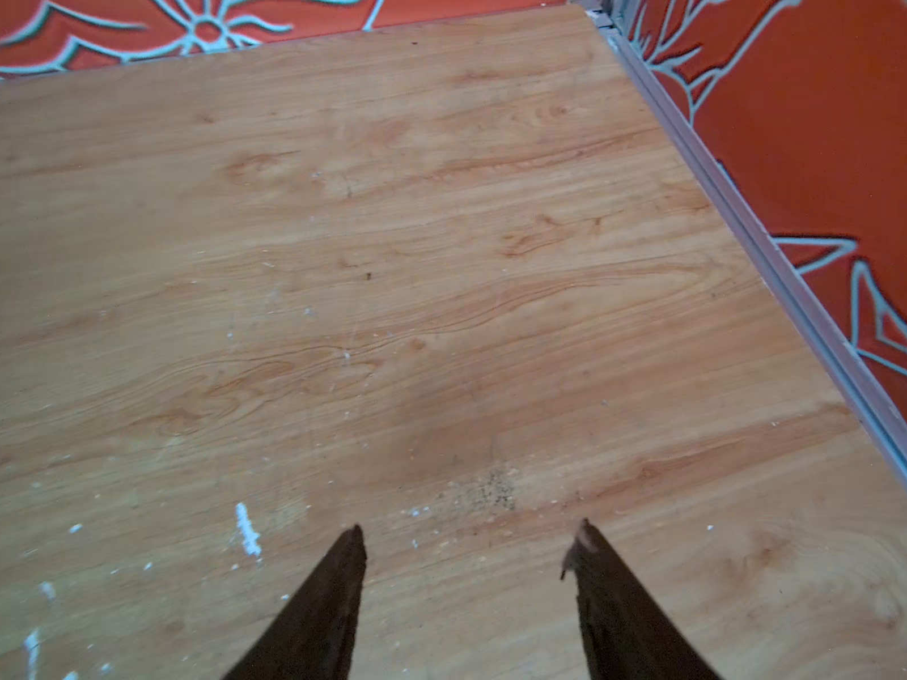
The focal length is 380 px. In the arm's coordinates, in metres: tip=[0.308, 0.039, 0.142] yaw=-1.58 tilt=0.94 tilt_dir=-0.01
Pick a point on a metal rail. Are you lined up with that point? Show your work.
Metal rail: pixel (821, 318)
Spot straight below the gripper: (467, 542)
Offset right in the picture ≈ 0.306 m
Offset up in the picture ≈ 0.155 m
Picture right, in the arm's axes = (cos(yaw), sin(yaw)) = (cos(-1.58), sin(-1.58)) = (-0.009, -1.000)
Picture up, in the arm's axes = (-sin(yaw), cos(yaw)) = (1.000, -0.009)
Move = offset right * picture right + offset up * picture up = 0.306 * (-0.009, -1.000) + 0.155 * (1.000, -0.009) = (0.152, -0.307) m
New position = tip + move = (0.308, 0.039) + (0.152, -0.307) = (0.460, -0.268) m
Length of the move = sqrt(0.152^2 + (-0.307)^2) = 0.343 m
Lined up (within 0.02 m)? 0.343 >= 0.02, so no
